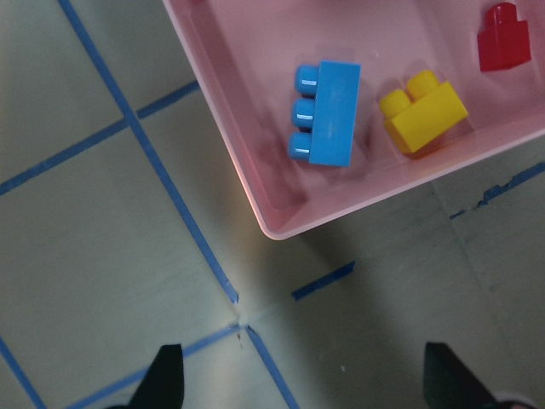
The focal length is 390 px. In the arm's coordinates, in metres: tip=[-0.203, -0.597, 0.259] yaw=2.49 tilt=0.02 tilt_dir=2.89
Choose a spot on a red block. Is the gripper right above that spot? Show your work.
Red block: pixel (504, 42)
Spot straight below the gripper: (282, 235)
Gap right in the image: about 0.214 m
Gap up in the image: about 0.191 m
Image right, in the arm's axes = (cos(yaw), sin(yaw)) = (cos(2.49), sin(2.49)) = (-0.795, 0.606)
Image up, in the arm's axes = (-sin(yaw), cos(yaw)) = (-0.606, -0.795)
Move = gap right * image right + gap up * image up = 0.214 * (-0.795, 0.606) + 0.191 * (-0.606, -0.795) = (-0.286, -0.022) m
Goal = tip + move = (-0.203, -0.597) + (-0.286, -0.022) = (-0.489, -0.619) m
Length of the move = sqrt((-0.286)^2 + (-0.022)^2) = 0.287 m
Lined up (within 0.02 m)? 0.287 >= 0.02, so no
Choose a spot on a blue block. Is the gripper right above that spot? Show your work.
Blue block: pixel (326, 115)
Spot straight below the gripper: (282, 235)
Gap right in the image: about 0.041 m
Gap up in the image: about 0.122 m
Image right, in the arm's axes = (cos(yaw), sin(yaw)) = (cos(2.49), sin(2.49)) = (-0.795, 0.606)
Image up, in the arm's axes = (-sin(yaw), cos(yaw)) = (-0.606, -0.795)
Move = gap right * image right + gap up * image up = 0.041 * (-0.795, 0.606) + 0.122 * (-0.606, -0.795) = (-0.107, -0.072) m
Goal = tip + move = (-0.203, -0.597) + (-0.107, -0.072) = (-0.310, -0.669) m
Length of the move = sqrt((-0.107)^2 + (-0.072)^2) = 0.129 m
Lined up (within 0.02 m)? 0.129 >= 0.02, so no
